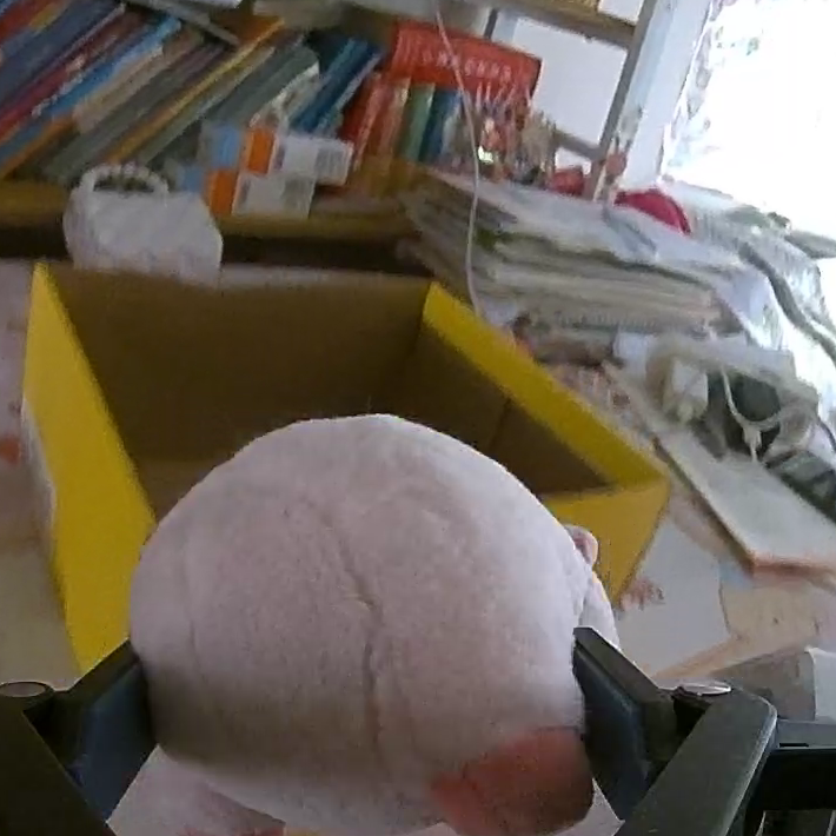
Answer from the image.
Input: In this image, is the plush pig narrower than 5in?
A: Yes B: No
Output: A: Yes
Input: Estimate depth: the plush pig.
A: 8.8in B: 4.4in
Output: B: 4.4in
